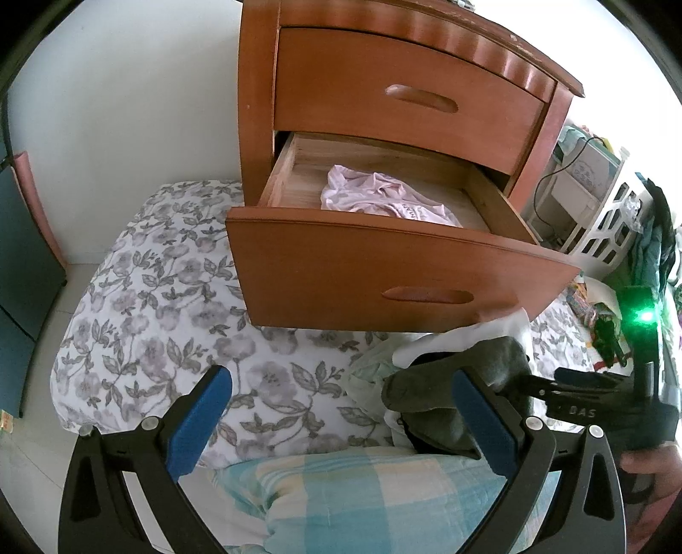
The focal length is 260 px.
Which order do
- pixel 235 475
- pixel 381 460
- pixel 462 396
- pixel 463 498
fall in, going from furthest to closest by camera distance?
pixel 235 475 > pixel 381 460 > pixel 463 498 > pixel 462 396

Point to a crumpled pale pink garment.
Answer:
(384, 198)

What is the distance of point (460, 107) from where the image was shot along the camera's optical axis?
0.259 metres

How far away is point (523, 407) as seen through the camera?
0.690 ft

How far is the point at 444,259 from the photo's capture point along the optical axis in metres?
0.211

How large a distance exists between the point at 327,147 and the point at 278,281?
310mm

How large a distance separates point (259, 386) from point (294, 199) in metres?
0.280

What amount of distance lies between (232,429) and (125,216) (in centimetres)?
99.8

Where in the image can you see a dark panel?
[21, 264]

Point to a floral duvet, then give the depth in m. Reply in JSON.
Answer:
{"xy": [171, 307], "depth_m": 0.413}

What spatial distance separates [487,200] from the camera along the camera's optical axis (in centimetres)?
39.5

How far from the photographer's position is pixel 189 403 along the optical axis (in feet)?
0.252

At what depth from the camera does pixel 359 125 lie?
0.293 metres

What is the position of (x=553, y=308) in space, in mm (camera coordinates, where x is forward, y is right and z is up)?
(542, 587, -43)

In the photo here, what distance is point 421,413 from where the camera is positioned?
248 millimetres

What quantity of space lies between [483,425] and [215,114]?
0.828 m

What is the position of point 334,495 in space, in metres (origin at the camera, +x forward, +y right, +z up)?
(0.169, -0.005, -0.167)

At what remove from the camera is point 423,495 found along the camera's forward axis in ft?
0.529

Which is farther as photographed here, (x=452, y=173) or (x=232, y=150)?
(x=232, y=150)

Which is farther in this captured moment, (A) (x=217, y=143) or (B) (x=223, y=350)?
(A) (x=217, y=143)
